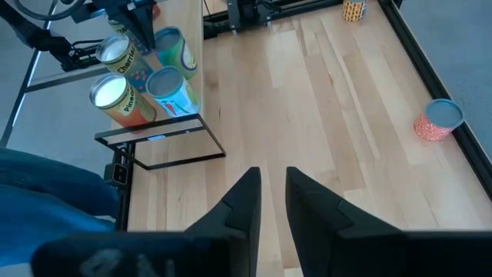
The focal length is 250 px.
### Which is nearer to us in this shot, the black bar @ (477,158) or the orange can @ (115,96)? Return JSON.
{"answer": "orange can"}

